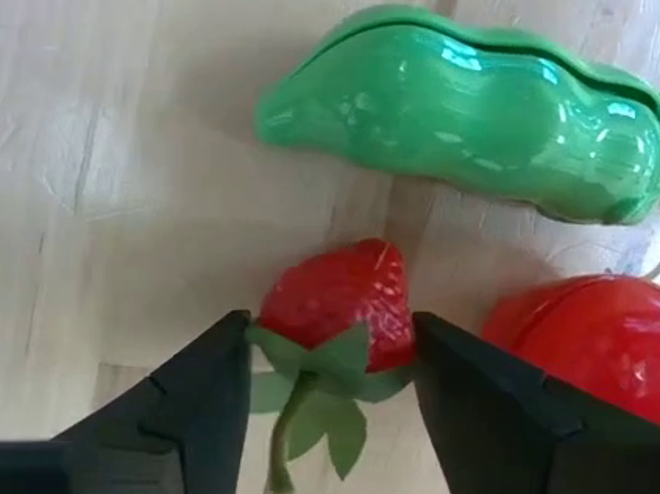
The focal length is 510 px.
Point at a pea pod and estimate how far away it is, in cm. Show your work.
Position in the image: (470, 106)
Edge pixels: (457, 184), (499, 28)
Apparent size = √((499 - 457)² + (184 - 28)²) = 162 px
Real size ≈ 2.9 cm
Distance = focal length · real size / apparent size = 510 · 2.9 / 162 = 9.1 cm
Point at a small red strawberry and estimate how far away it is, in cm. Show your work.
Position in the image: (331, 332)
Edge pixels: (275, 373), (413, 356)
Apparent size = √((413 - 275)² + (373 - 356)²) = 139 px
Real size ≈ 2.7 cm
Distance = focal length · real size / apparent size = 510 · 2.7 / 139 = 9.9 cm
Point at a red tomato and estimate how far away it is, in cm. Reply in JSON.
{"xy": [615, 335], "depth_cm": 9.6}
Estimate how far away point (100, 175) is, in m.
0.103
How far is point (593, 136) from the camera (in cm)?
9.3
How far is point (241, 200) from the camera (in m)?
0.110
